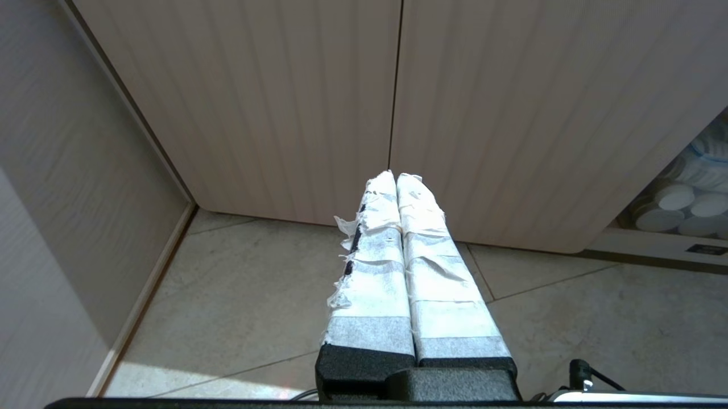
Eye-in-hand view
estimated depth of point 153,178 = 29.2 inches
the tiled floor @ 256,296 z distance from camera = 30.8 inches
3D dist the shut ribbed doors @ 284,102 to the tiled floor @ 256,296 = 16.6 inches
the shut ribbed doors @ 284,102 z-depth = 21.9 inches
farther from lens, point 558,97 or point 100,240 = Point 100,240
